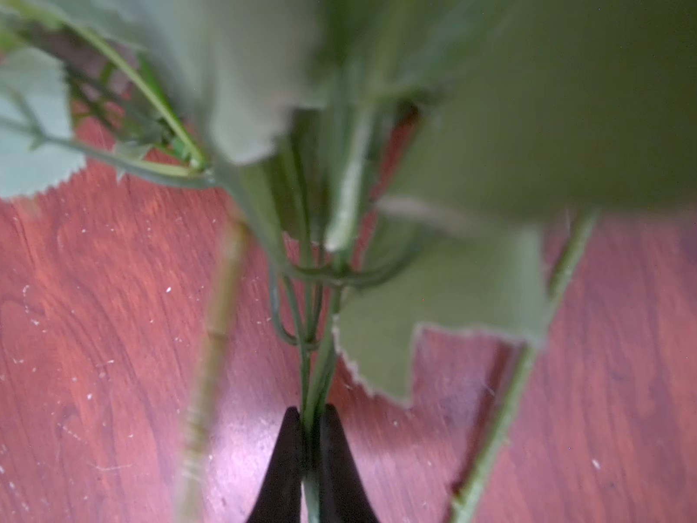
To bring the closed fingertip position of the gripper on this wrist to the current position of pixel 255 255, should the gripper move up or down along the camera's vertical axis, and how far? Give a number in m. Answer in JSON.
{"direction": "up", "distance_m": 0.051}

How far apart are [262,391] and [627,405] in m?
0.125

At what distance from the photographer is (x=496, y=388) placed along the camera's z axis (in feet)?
0.360

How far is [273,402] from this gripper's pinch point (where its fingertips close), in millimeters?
22

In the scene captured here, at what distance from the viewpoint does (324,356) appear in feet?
0.320

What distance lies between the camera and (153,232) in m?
0.105

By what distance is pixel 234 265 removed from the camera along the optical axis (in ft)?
0.343

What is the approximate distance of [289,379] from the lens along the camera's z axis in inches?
4.26

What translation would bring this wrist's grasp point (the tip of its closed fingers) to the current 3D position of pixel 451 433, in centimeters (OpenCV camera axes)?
(4.7, 0.8, 1.6)

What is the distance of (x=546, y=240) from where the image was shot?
104 mm

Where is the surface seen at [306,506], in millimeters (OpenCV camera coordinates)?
(-9, 47, 60)

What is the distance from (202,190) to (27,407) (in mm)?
116

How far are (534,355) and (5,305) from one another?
206 millimetres

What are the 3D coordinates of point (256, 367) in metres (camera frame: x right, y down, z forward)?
(-0.036, 0.037, 0.109)

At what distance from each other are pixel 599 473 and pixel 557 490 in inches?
0.57

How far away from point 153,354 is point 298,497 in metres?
0.082

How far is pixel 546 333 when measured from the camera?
108mm

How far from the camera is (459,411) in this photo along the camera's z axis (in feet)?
0.364

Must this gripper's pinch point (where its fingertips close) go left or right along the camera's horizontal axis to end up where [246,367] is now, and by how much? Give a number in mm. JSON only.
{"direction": "left", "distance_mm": 28}

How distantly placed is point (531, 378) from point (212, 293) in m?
0.118

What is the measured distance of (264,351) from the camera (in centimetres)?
10.8

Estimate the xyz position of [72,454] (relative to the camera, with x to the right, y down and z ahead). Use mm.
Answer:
(-116, 76, 110)
